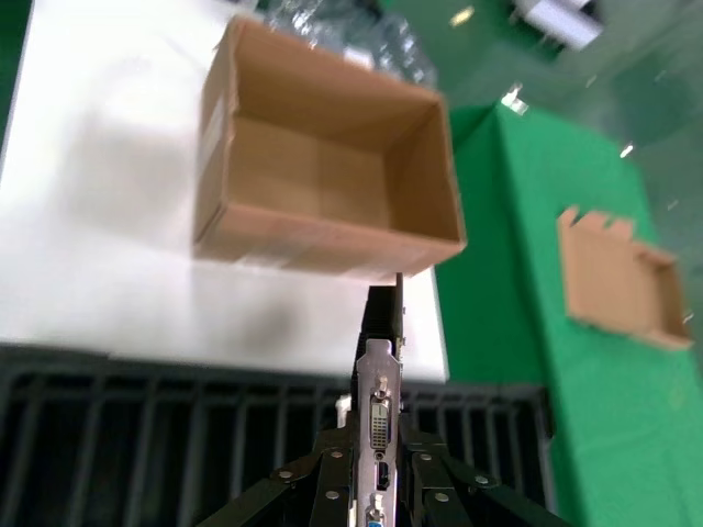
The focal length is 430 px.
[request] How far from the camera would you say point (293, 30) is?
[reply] The depth is 27.7 in.
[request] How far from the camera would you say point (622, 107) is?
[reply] The depth is 129.6 in.
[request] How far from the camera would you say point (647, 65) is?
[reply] The depth is 152.3 in.
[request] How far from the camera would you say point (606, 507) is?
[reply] The depth is 31.7 in.
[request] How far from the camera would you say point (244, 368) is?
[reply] The depth is 15.3 in.
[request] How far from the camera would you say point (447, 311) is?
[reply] The depth is 42.3 in.
